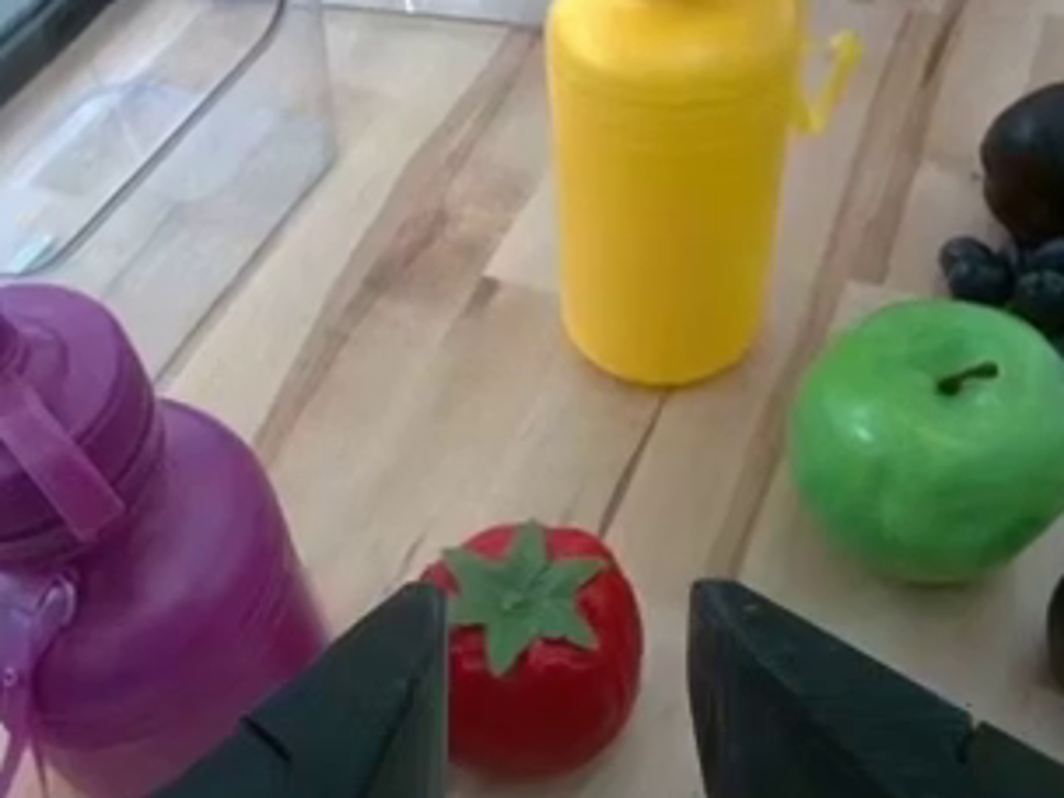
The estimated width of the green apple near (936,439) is 3in.
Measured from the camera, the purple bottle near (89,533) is 7in away.
